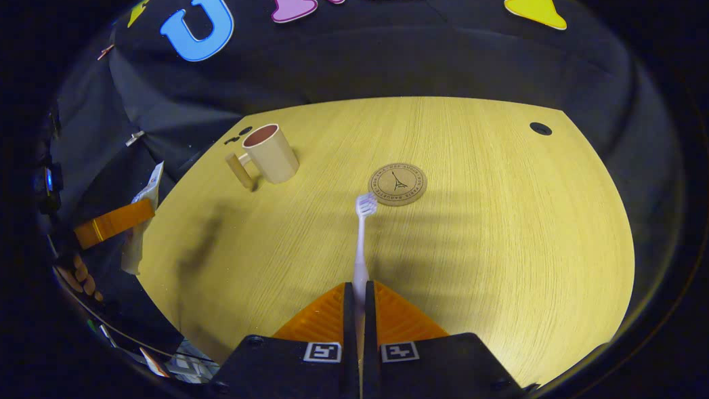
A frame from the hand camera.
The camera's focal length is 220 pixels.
### how far away is the cup near (269, 154) from the camera in this shot
[A] 35.6 cm
[B] 11.0 cm
[C] 19.7 cm
[D] 6.1 cm
[A] 35.6 cm

### Does pixel (328, 311) sit beyond the 15 cm mark from the camera?
[A] No
[B] Yes
[A] No

### What depth does the camera see the desktop near (491, 246) at?
[A] 5.9 cm
[B] 23.4 cm
[C] 11.7 cm
[D] 46.7 cm
[B] 23.4 cm

### i need the depth for the coaster near (397, 183)
[A] 34.3 cm
[B] 53.5 cm
[A] 34.3 cm

### Is distance camera to pixel (328, 135) smaller than 33 cm?
[A] No
[B] Yes
[A] No

### Less than 90 cm from the camera: is that where pixel (373, 120) is?
[A] No
[B] Yes
[B] Yes

